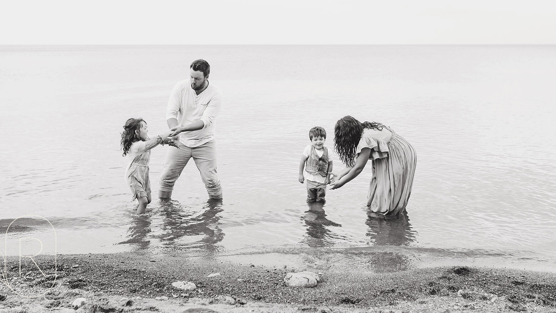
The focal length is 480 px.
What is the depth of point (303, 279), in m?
4.430
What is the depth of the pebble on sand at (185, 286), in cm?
429.3
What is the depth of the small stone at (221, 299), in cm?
401.2
